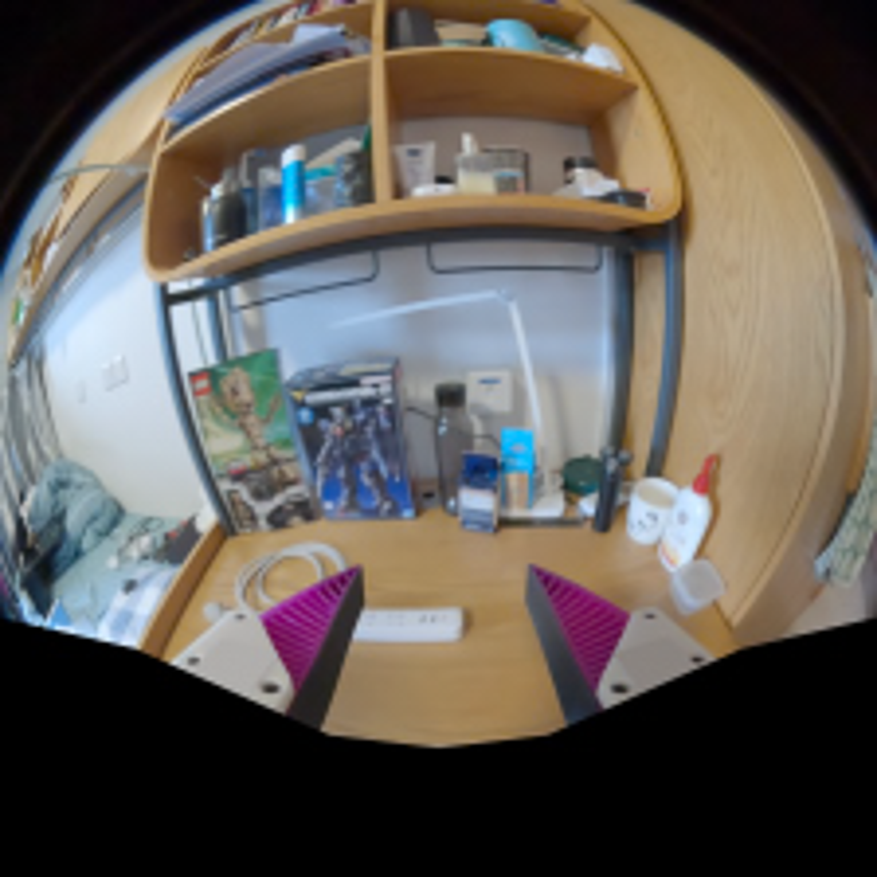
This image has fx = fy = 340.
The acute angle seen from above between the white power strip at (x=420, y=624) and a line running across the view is 0 degrees.
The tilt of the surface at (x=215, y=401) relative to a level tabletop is 85 degrees.
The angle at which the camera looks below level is 26 degrees.
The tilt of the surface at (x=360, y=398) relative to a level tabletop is 89 degrees.
